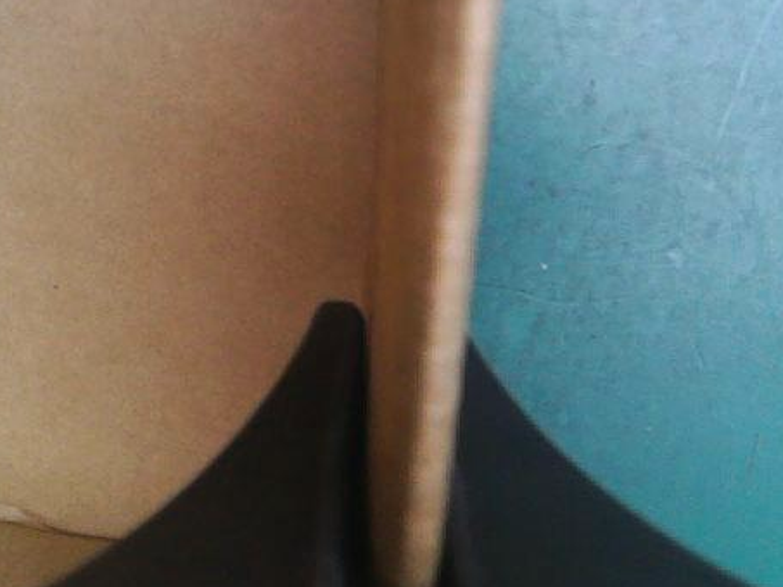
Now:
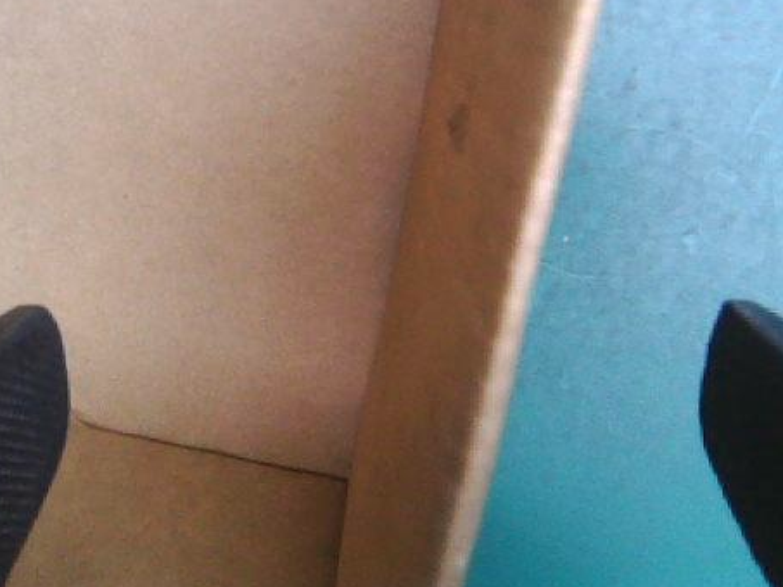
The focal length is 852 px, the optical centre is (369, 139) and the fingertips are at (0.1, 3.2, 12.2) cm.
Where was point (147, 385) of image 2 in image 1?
[106, 485]
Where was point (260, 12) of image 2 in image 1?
[177, 77]
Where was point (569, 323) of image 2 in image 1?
[560, 354]
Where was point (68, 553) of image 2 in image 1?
out of view
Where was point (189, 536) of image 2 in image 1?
out of view
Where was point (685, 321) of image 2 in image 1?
[681, 339]
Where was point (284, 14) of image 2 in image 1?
[205, 77]
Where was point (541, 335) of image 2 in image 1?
[535, 370]
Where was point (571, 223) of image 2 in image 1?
[547, 250]
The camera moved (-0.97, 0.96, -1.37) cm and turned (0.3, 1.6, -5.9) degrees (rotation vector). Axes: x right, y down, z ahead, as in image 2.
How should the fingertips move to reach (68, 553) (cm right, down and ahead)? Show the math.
Match in image 1: out of view, so can't triangulate
Depth ~ 17.2 cm
Right of the camera = (x - centre x) * depth / focal length = (68 - 369) * 17.2 / 852 = -6.1 cm
Down from the camera = (y - centre y) * depth / focal length = (553 - 139) * 17.2 / 852 = 8.4 cm
Offset = (right, down, depth) - fingertips = (-6.1, 8.4, 17.2) - (0.1, 3.2, 12.2) = (-6.2, 5.2, 5.0) cm
Would the fingertips close on that exact spot? no
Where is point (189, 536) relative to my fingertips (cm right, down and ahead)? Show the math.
Match in image 1: out of view, so can't triangulate
Depth ~ 18.0 cm
Right of the camera = (x - centre x) * depth / focal length = (189 - 369) * 18.0 / 852 = -3.8 cm
Down from the camera = (y - centre y) * depth / focal length = (536 - 139) * 18.0 / 852 = 8.4 cm
Offset = (right, down, depth) - fingertips = (-3.8, 8.4, 18.0) - (0.1, 3.2, 12.2) = (-3.9, 5.2, 5.8) cm
Would the fingertips close on that exact spot? no
